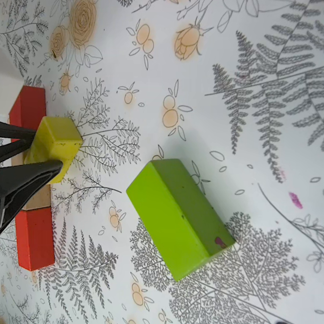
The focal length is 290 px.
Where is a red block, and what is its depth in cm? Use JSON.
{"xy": [28, 105], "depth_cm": 29.6}
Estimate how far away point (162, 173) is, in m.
0.172
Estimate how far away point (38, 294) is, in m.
0.357
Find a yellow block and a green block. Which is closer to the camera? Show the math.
Yellow block: pixel (58, 142), depth ≈ 25.5 cm
Green block: pixel (181, 222), depth ≈ 15.9 cm
Depths: 15.9 < 25.5
Closer to the camera: green block
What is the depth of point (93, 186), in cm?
26.3
